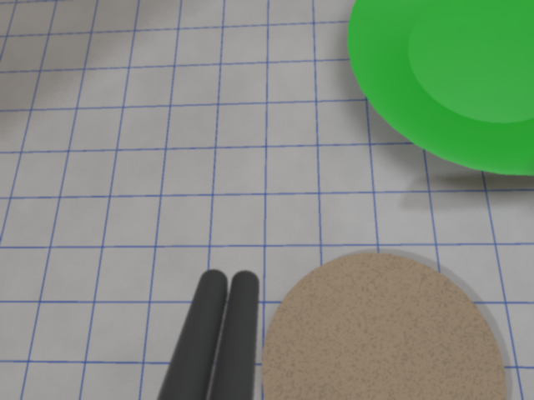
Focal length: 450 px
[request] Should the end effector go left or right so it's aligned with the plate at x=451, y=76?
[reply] I'm going with right.
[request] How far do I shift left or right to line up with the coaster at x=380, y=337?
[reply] Best guess: 5.9 cm to the right.
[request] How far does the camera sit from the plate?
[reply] The depth is 23.4 cm.
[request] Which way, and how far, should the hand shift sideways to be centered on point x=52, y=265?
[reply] My estimate is 9.4 cm to the left.
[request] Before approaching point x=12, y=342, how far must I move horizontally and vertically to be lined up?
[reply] That's 10.6 cm to the left and 5.6 cm down.
